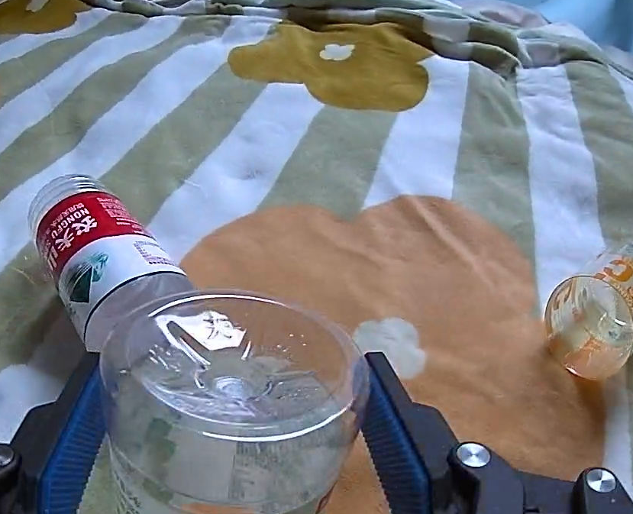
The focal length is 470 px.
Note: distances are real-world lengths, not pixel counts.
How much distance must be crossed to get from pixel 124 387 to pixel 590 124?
50.7 centimetres

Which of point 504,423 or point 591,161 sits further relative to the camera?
point 591,161

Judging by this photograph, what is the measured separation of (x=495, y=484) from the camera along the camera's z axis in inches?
2.94

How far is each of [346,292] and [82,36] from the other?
53.1 centimetres

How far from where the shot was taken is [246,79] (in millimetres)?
464

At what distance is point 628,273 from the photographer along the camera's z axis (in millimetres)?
218

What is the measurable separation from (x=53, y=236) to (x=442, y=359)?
0.732 feet

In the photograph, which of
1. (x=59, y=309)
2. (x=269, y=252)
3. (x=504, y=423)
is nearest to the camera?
(x=504, y=423)

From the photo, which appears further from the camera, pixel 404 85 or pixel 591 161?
pixel 404 85

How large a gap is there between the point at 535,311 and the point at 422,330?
8.0 cm

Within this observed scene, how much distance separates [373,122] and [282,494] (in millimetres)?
379

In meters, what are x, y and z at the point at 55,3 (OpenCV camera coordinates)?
(-0.418, -0.428, 0.608)

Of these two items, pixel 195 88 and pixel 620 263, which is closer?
pixel 620 263

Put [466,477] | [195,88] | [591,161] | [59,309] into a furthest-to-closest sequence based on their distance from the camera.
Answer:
1. [195,88]
2. [591,161]
3. [59,309]
4. [466,477]

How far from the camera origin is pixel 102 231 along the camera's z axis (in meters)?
0.222

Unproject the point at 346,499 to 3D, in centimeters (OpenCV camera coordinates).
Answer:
(1.7, 10.7, 19.0)

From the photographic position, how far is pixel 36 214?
0.244 metres

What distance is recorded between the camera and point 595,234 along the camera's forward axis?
33.2 cm

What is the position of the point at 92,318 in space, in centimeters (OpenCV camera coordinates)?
(-10.2, 2.9, 19.6)

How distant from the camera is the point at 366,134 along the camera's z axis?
0.408 meters

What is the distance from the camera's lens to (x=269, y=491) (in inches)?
3.49

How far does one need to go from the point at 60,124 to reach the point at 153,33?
23.9 centimetres

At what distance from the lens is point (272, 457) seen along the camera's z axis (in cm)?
8.8
